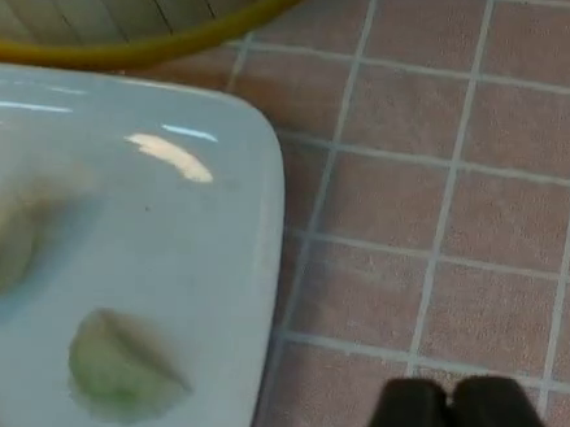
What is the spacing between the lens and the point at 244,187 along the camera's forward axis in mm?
438

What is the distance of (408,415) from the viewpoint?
0.344 feet

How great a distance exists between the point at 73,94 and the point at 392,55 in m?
0.125

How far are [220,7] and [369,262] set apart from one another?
0.120 m

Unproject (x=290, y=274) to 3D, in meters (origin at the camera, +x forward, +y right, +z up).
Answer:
(0.434, 0.002, -0.022)

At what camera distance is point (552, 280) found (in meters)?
0.414

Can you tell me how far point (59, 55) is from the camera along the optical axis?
0.486m

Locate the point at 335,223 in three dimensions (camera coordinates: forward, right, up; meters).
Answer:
(0.439, 0.019, -0.004)

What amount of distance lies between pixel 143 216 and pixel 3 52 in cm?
10.1

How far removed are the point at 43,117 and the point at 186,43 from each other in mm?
62

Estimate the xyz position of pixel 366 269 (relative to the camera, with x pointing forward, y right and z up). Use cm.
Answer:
(43.0, 3.0, -2.0)

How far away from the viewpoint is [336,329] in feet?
1.387

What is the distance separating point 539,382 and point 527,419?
0.310 meters

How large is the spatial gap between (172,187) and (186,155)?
13 mm

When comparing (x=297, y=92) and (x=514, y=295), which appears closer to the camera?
(x=514, y=295)

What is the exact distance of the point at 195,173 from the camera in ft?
1.479

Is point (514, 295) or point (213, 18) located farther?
point (213, 18)

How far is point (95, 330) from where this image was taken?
0.427 m

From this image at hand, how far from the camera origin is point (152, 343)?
16.89 inches

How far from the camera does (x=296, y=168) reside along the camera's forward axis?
0.452m
